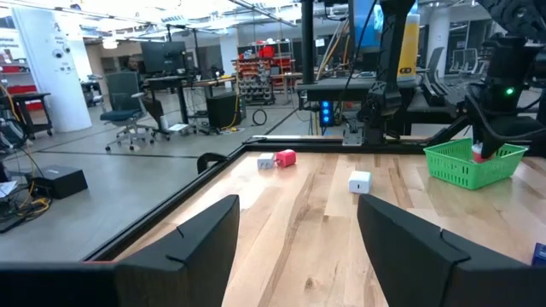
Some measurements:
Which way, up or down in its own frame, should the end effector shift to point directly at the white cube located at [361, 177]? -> down
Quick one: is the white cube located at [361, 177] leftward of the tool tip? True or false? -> False
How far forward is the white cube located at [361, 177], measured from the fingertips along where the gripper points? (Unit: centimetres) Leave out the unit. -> 38.0
